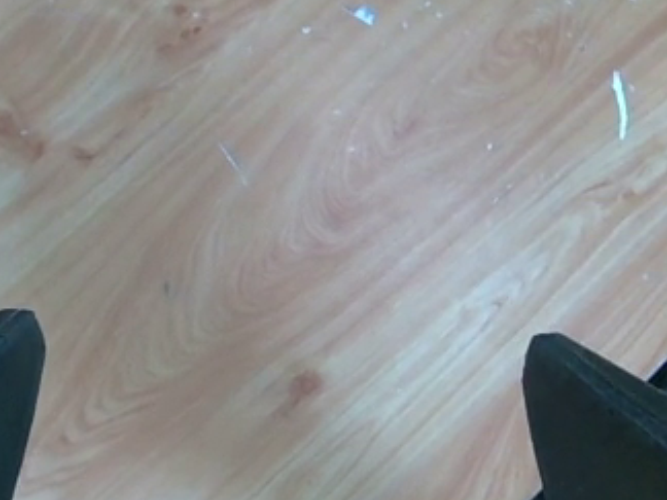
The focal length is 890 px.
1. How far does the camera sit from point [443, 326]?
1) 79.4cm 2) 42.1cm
2
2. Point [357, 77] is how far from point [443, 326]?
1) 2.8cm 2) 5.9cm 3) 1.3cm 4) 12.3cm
4
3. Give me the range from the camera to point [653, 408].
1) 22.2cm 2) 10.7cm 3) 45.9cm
2
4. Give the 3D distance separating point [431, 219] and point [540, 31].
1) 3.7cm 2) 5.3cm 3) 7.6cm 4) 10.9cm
4
